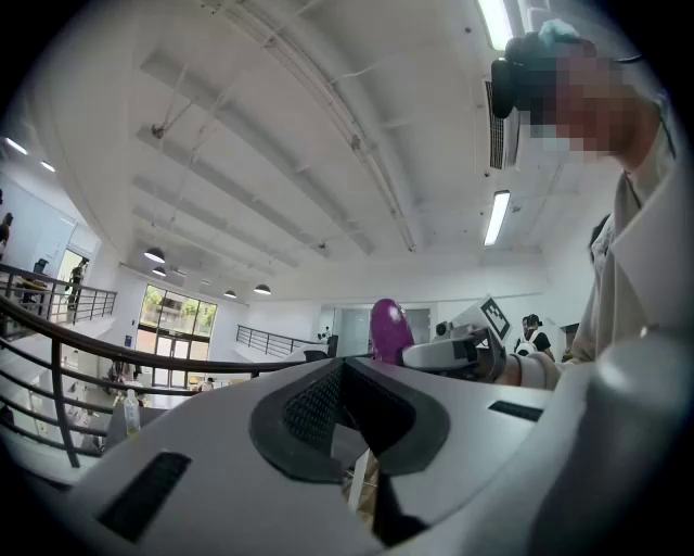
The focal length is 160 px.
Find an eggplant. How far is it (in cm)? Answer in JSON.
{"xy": [390, 329], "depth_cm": 17.6}
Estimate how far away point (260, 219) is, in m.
3.60
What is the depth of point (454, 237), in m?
3.13
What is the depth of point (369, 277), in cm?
424.2
